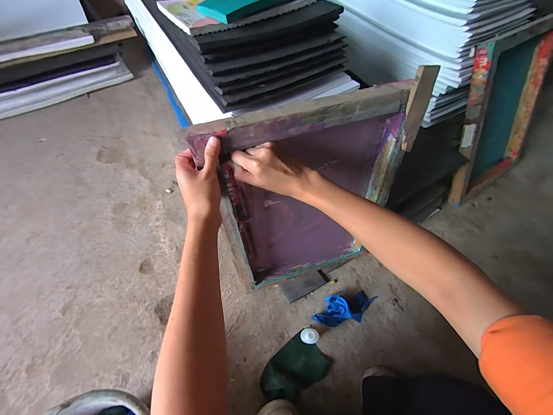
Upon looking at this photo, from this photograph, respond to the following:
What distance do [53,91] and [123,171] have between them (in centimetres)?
57.5

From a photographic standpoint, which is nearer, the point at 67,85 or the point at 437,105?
the point at 437,105

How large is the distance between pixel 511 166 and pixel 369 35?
716 mm

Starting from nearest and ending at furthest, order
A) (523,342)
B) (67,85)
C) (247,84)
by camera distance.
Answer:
(523,342) < (247,84) < (67,85)

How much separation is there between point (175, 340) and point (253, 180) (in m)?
0.201

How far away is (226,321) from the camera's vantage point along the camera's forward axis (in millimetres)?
597

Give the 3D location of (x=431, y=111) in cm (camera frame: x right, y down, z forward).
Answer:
(46.1, -28.5, 70.1)

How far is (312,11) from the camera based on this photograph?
45.9 centimetres

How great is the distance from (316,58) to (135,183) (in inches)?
28.08

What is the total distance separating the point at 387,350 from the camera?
58.9 cm

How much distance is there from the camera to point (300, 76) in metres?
0.462

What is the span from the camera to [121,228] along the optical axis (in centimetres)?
73.3

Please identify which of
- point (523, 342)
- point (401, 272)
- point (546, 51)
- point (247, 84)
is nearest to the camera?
point (523, 342)

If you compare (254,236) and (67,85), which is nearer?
(254,236)

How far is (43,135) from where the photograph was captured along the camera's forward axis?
93.6 cm

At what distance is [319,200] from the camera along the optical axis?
1.033ft

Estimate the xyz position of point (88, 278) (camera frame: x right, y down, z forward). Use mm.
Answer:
(-519, 196, 653)

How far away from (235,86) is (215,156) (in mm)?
183

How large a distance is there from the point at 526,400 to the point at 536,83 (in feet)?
3.220

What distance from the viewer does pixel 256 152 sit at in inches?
12.24

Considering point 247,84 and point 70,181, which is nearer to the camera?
point 247,84

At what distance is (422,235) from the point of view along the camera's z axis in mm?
265

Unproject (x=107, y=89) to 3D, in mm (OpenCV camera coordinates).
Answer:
(-785, -547, 1098)
